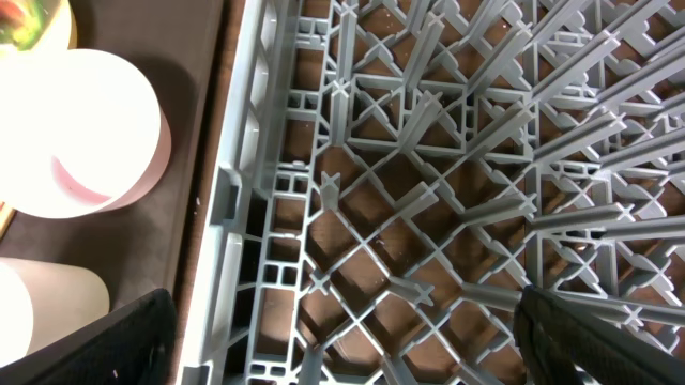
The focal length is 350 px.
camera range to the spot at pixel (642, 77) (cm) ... 24.1
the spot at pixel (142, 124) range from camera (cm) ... 27.3
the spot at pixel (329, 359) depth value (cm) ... 25.1
